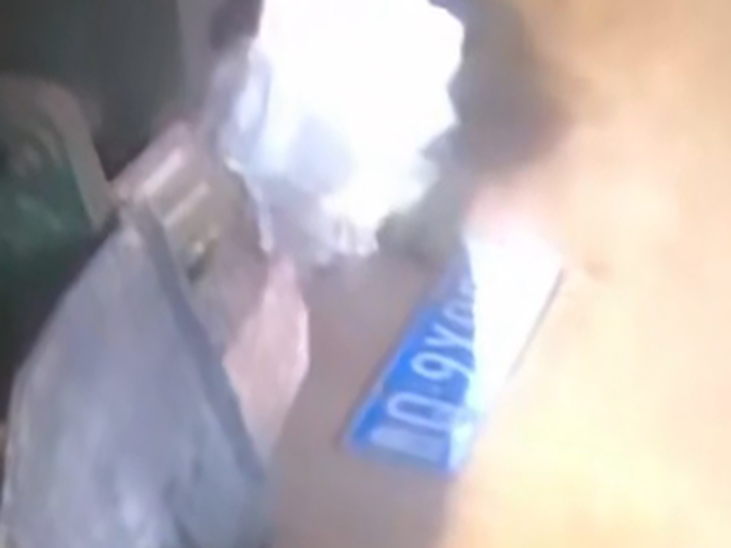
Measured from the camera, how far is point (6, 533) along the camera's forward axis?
1086mm

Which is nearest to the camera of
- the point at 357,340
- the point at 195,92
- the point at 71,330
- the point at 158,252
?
the point at 71,330

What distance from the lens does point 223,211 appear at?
5.257ft

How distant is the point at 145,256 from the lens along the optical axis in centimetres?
139.0

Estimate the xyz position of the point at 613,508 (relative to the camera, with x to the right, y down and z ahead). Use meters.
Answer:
(0.259, 0.245, 1.597)

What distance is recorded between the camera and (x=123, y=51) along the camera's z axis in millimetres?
1477

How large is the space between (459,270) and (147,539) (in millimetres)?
536

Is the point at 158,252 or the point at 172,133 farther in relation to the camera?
the point at 172,133

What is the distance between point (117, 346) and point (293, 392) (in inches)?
13.10

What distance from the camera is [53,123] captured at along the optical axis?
50.73 inches

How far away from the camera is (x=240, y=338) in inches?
62.22

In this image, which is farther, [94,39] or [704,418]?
[704,418]

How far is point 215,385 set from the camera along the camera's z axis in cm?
150.6

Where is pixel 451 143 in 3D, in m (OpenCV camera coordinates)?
(0.093, -0.141, 1.672)

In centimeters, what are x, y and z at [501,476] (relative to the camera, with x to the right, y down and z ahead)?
(14.2, 21.0, 158.7)

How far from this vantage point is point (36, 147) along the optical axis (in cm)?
129.3

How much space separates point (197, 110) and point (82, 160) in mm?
247

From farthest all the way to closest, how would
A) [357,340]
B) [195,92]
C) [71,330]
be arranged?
[357,340] > [195,92] > [71,330]

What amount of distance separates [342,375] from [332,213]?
0.19 metres

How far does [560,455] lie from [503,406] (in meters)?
0.08

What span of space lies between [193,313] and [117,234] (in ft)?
0.58

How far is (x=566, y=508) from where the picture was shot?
1.58 meters
